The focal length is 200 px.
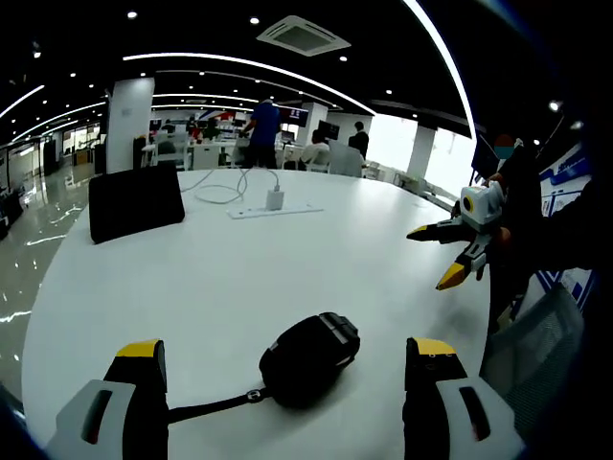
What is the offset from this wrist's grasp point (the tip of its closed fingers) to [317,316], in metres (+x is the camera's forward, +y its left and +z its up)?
(0.035, -0.015, 0.001)

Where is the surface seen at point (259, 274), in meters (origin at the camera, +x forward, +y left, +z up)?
(0.312, 0.055, -0.049)

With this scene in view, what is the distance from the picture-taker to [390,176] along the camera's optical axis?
4983 millimetres

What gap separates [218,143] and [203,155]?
0.41 meters

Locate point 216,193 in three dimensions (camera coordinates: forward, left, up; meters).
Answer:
(0.617, 0.251, 0.162)

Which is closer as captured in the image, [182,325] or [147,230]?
[182,325]

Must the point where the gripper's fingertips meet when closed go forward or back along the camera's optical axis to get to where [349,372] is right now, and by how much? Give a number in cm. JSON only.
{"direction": "forward", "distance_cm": 7.3}

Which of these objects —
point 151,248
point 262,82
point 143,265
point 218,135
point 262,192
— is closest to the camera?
point 143,265

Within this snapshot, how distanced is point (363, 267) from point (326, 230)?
158 mm

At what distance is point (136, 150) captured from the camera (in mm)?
3434

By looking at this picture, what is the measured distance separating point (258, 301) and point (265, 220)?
0.26 m

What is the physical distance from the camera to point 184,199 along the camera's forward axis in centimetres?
53.1

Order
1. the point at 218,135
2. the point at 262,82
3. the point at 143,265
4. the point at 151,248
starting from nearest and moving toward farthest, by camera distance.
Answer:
the point at 143,265
the point at 151,248
the point at 218,135
the point at 262,82

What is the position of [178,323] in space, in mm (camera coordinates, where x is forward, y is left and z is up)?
(202, 138, -96)

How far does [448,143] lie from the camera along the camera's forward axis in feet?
11.74

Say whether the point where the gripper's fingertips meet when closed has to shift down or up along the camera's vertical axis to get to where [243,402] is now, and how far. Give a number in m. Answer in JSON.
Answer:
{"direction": "down", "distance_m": 0.088}

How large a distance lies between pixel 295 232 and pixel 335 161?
4.540ft

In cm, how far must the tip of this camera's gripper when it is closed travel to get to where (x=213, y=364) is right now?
12.3

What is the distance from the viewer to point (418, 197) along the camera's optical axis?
1494mm

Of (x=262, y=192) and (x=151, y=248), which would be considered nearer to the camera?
(x=151, y=248)

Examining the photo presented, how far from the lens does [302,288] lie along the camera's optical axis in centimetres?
30.2

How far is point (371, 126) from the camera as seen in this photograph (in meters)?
5.34

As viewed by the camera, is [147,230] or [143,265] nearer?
[143,265]

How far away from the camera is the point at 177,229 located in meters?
0.38

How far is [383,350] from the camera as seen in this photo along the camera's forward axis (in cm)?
21.8

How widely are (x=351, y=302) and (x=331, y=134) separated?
17.098ft

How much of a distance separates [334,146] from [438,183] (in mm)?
4157
